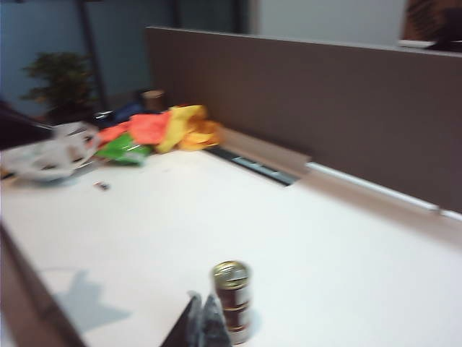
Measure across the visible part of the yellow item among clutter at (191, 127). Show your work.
True span: about 17.9 cm
Edge pixels: (166, 129), (219, 125)
Apparent span = sqrt((219 - 166)^2 + (129 - 125)^2) = 53 px
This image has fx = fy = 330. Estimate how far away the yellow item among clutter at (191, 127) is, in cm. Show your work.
Distance = focal length * true span / apparent span = 330 * 17.9 / 53 = 111.5 cm
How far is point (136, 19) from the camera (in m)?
3.600
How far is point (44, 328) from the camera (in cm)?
135.0
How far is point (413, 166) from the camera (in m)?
0.730
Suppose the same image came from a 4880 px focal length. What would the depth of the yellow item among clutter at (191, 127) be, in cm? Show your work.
Distance = focal length * true span / apparent span = 4880 * 17.9 / 53 = 1648.2 cm
